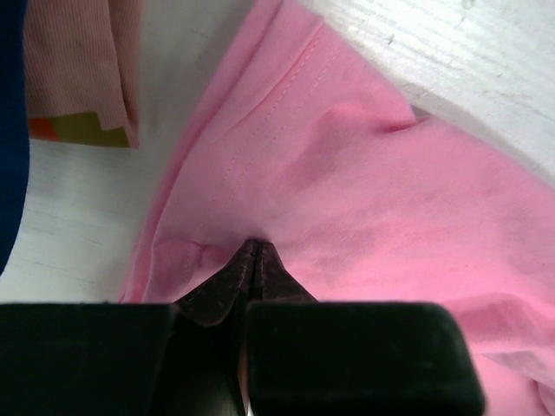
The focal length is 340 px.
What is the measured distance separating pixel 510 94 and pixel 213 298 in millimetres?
124

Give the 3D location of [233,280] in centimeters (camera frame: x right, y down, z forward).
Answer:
(-1.1, 2.0, 9.8)

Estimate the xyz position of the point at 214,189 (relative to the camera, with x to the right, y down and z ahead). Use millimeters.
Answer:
(-22, -8, 132)

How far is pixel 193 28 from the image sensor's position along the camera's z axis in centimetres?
10.8

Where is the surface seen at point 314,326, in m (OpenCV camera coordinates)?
(0.004, 0.011, 0.033)

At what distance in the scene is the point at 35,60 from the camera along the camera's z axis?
86 millimetres

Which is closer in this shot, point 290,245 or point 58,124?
point 58,124

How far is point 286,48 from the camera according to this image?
4.19 inches

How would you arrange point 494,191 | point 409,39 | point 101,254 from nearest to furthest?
point 409,39
point 494,191
point 101,254

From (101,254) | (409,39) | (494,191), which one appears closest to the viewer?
(409,39)

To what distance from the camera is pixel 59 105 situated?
0.097m

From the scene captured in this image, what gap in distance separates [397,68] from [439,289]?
0.352 feet

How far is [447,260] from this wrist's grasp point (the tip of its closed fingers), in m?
0.085

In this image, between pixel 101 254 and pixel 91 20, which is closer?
pixel 91 20

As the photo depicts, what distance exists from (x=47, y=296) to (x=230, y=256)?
102 mm

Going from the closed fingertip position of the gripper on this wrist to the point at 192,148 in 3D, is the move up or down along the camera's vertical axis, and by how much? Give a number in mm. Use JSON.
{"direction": "up", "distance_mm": 40}

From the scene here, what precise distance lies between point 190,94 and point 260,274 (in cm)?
6.7

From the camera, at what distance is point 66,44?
0.088 m

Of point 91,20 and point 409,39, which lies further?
point 409,39

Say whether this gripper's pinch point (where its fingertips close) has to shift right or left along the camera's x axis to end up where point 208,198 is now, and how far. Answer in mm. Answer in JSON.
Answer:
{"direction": "left", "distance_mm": 19}

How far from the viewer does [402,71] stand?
4.56 inches

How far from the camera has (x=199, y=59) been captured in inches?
4.44

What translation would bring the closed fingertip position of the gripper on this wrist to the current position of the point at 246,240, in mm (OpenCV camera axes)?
(-5, -4, -5)

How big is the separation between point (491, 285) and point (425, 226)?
0.057 m

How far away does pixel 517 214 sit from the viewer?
13.6 cm

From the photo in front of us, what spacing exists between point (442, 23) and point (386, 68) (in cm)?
2.1

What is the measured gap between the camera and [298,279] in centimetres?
15.8
